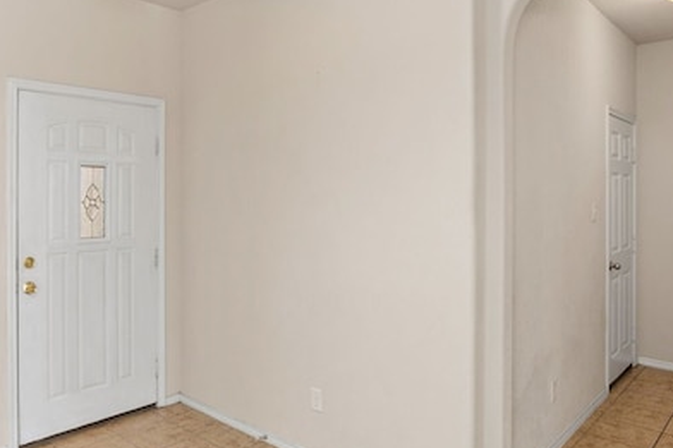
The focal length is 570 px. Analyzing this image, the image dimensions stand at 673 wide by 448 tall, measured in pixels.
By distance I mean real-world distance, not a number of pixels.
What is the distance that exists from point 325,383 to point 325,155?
1.19m

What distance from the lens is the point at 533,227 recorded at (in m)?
3.02

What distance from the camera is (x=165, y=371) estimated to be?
3.76 meters

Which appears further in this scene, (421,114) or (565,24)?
(565,24)

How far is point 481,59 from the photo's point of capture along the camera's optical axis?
2.49 metres

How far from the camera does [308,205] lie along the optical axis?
306 cm

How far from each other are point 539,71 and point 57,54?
264 cm

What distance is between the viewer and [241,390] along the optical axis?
3.46 metres

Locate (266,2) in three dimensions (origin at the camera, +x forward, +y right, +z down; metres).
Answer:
(3.20, -0.40, -1.26)

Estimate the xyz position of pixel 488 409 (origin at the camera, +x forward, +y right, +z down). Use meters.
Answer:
(2.57, 0.65, 0.80)

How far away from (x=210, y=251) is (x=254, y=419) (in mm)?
1058

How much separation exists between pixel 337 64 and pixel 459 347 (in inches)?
58.0

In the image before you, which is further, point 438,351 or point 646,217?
point 646,217

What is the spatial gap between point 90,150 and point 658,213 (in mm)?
4392

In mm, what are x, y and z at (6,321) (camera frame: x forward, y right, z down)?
(2966, -1785, 528)

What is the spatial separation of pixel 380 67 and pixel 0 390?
2.59m

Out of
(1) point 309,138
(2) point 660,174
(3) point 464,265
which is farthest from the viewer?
(2) point 660,174

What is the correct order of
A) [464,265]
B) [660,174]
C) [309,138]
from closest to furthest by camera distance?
[464,265] < [309,138] < [660,174]

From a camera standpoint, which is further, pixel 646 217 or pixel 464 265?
pixel 646 217

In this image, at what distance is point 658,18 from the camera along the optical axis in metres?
4.20

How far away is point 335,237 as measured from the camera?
2.94 metres

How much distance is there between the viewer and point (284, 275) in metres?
3.20

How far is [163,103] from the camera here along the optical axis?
3.66m
